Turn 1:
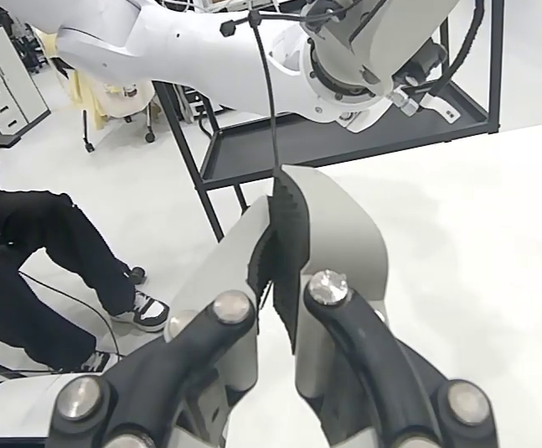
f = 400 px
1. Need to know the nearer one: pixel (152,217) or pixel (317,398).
pixel (317,398)
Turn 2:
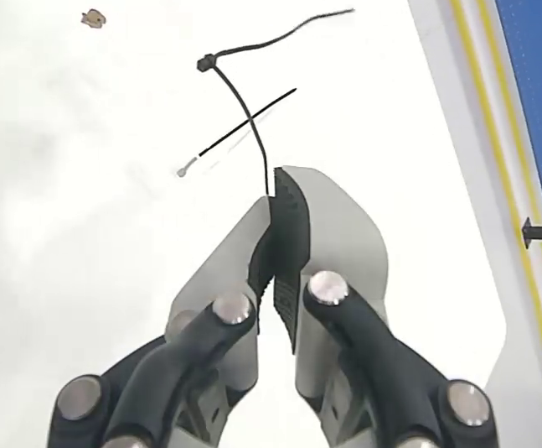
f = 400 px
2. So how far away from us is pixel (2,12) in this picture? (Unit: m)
0.207
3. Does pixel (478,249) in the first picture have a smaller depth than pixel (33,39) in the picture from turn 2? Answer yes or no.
no
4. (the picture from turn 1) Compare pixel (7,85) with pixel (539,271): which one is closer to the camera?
pixel (539,271)
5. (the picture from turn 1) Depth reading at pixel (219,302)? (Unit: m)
0.084
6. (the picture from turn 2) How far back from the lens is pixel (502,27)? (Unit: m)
1.718
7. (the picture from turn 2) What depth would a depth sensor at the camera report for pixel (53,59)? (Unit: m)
0.225
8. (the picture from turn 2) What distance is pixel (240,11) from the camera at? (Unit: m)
0.303
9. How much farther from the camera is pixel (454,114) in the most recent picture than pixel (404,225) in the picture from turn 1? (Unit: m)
1.379
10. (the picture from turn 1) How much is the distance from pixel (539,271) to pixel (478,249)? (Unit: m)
0.055
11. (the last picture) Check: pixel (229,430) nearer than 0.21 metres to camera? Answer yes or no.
no
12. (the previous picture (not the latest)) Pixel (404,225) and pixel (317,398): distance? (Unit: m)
0.384
